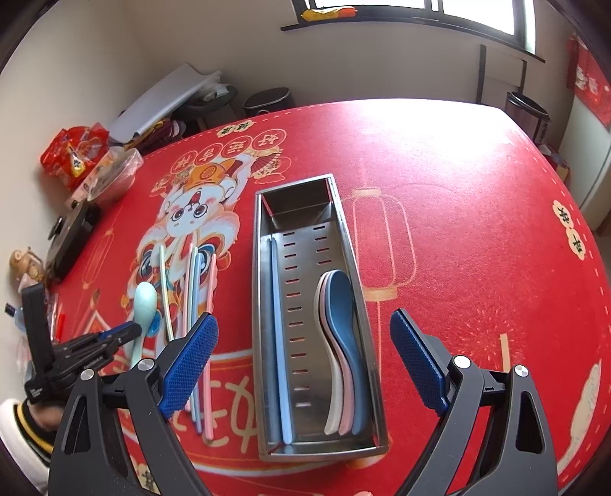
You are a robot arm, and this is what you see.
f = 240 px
What's the camera depth reading for the spot at (298, 357)? (in inches) 8.1 inches
Which of the two, the spot at (427, 211) or the spot at (283, 139), is further from the camera? the spot at (283, 139)
For this image, is the camera closer to the spot at (473, 223) or not, when compared with the spot at (202, 107)? yes
How far does the spot at (283, 139) sit from the spot at (202, 107)? (in inches) 28.6 inches
Report the depth value at the spot at (294, 365). (in inches) 8.0 inches
please estimate depth for the spot at (148, 316)
(in inches) 10.0 inches
